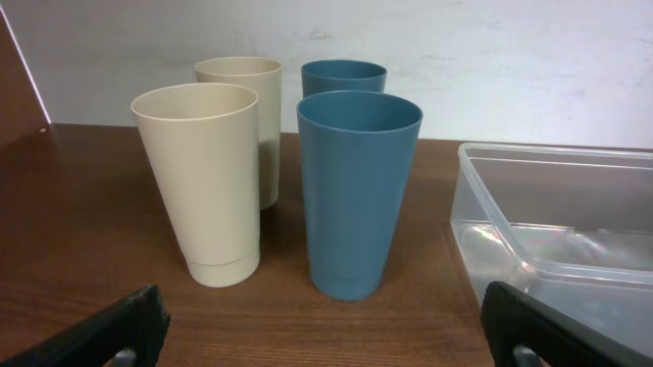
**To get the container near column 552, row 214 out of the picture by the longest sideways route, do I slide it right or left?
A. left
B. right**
A. left

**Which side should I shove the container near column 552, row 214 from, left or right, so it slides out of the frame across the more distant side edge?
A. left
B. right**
B. right

